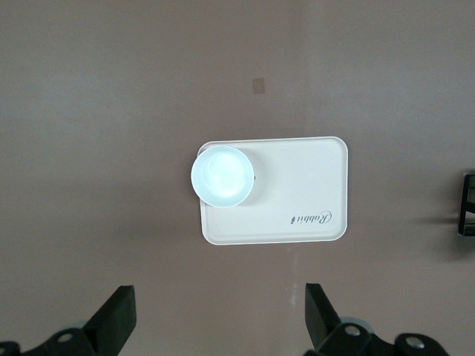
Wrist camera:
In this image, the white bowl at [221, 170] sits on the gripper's left.
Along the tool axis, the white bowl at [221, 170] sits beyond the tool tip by 42.0 centimeters.
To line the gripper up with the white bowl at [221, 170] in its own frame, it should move 2.7 centimeters to the left and 4.6 centimeters up.
